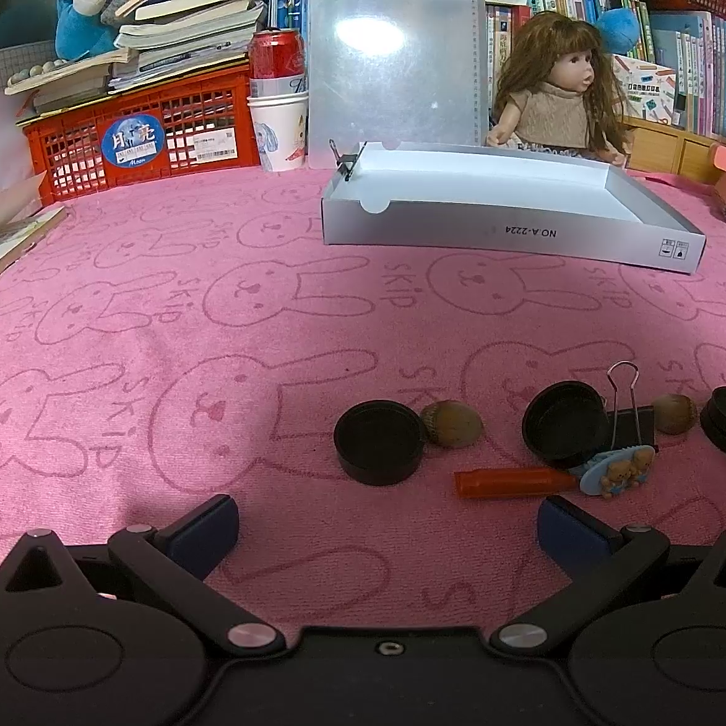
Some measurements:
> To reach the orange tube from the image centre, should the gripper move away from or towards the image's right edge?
towards
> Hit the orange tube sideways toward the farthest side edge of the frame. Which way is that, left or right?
left
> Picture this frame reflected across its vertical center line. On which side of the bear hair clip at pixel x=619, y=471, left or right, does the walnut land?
right
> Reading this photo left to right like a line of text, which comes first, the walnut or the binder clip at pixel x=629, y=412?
the walnut
